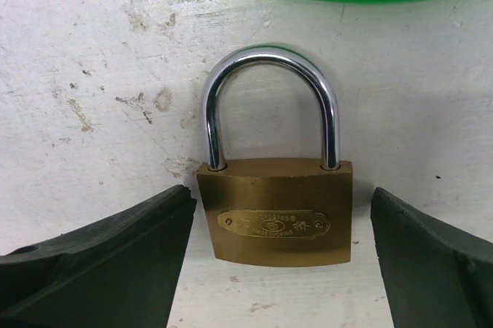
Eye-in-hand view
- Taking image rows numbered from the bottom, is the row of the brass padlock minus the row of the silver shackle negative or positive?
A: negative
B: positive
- A: negative
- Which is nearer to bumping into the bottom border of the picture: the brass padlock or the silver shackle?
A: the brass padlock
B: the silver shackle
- A: the brass padlock
